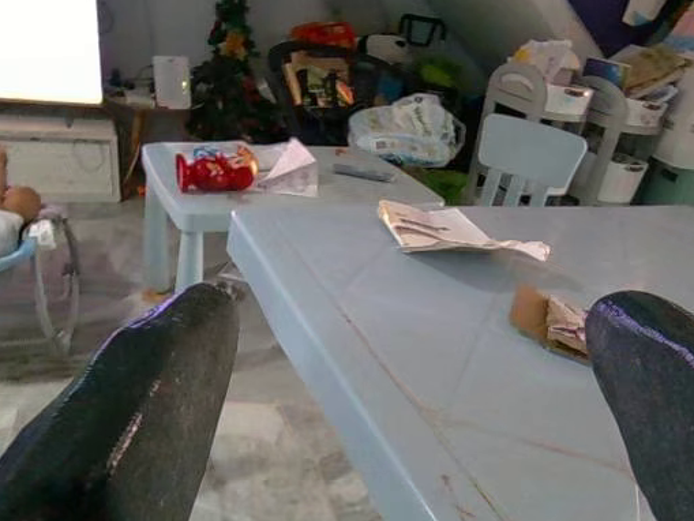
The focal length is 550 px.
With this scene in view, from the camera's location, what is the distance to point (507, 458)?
0.919 ft

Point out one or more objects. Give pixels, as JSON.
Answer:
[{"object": "full plastic bag", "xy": [402, 130]}]

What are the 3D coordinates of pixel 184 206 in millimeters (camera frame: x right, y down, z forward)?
(-342, -114, 1188)

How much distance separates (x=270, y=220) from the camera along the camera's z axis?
502mm

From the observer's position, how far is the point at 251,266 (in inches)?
17.89

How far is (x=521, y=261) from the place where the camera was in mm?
517

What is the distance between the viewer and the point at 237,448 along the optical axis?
1.191 m

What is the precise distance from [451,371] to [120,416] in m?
0.298

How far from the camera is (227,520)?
103.3 cm

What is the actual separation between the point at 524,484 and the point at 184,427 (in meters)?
0.235

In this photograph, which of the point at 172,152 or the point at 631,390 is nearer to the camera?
the point at 631,390

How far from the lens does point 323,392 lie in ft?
1.120

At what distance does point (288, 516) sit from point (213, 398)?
1075 mm

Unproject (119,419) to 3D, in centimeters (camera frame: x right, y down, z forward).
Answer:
(-2.5, 1.8, 6.2)

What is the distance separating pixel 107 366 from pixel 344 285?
0.349 metres

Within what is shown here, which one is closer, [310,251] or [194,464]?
[194,464]

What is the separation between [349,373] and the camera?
0.325 m

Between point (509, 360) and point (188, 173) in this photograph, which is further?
point (188, 173)
